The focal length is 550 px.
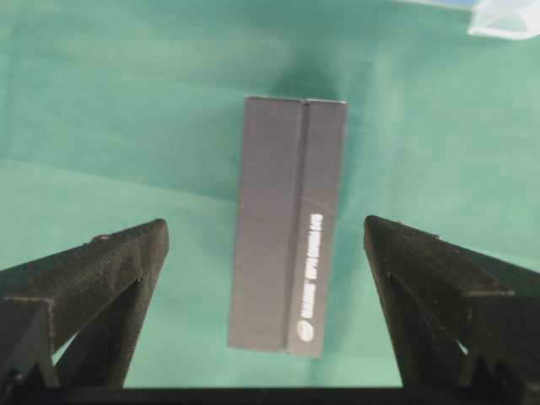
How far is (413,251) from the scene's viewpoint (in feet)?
0.386

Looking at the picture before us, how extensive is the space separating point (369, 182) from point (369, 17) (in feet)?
0.361

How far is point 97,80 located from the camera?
1.269 feet

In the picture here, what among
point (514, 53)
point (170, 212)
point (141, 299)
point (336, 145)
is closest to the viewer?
point (141, 299)

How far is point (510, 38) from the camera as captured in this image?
0.354m

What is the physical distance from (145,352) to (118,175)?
13.7cm

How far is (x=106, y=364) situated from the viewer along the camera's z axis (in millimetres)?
120

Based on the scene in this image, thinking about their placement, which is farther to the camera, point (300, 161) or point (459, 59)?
point (459, 59)

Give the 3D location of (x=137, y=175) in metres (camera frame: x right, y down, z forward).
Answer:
(-0.094, -0.025, 0.396)

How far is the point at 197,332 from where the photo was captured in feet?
1.355

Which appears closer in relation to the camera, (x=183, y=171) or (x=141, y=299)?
(x=141, y=299)

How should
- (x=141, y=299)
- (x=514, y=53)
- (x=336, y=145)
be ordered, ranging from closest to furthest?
(x=141, y=299) → (x=336, y=145) → (x=514, y=53)

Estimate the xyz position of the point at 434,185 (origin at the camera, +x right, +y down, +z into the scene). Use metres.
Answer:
(0.115, -0.017, 0.376)

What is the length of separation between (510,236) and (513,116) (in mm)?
81

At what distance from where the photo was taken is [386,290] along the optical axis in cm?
13.9

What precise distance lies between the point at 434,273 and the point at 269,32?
0.976ft

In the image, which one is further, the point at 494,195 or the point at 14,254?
the point at 14,254

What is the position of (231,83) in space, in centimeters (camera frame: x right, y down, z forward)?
(-2.4, -8.7, 37.9)

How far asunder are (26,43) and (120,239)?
1.036 ft

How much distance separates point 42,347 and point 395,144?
317 mm

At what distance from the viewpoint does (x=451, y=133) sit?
369 mm

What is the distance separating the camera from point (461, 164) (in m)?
0.372

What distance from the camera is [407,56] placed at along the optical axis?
364 millimetres
